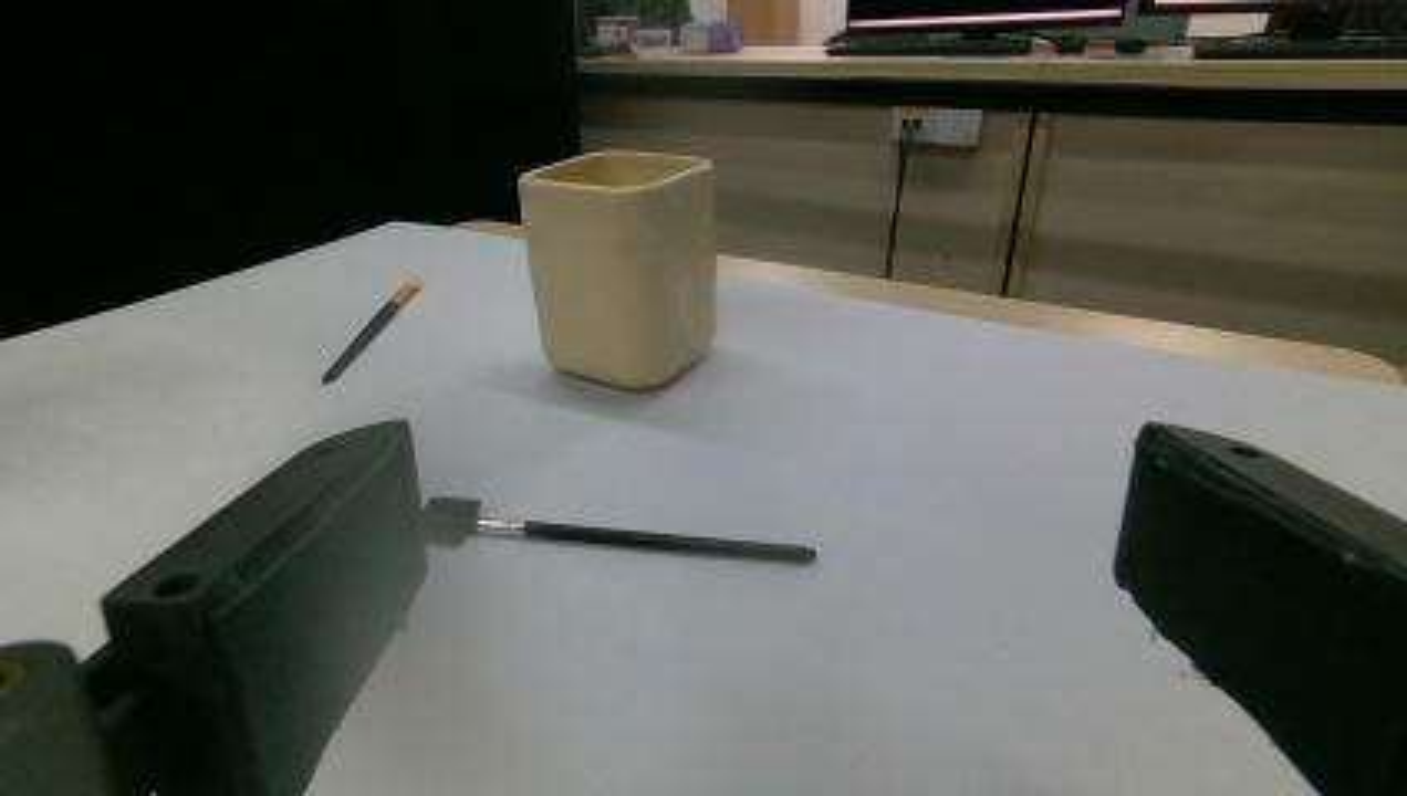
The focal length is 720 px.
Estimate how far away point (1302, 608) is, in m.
0.065
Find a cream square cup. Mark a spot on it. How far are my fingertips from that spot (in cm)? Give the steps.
Where the fingertips would meet: at (759, 437), depth ≈ 11.2 cm
Cream square cup: at (622, 270), depth ≈ 35.0 cm
Ahead = object depth - fingertip depth = 35.0 - 11.2 = 23.8 cm
Right of the fingertips ≈ -4.8 cm
Down from the fingertips ≈ -6.7 cm
Straight-line distance = sqrt(ahead^2 + right^2 + down^2) = sqrt(23.8^2 + (-4.8)^2 + (-6.7)^2) = 25.2 cm
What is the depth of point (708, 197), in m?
0.381
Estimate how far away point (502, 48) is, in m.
1.392
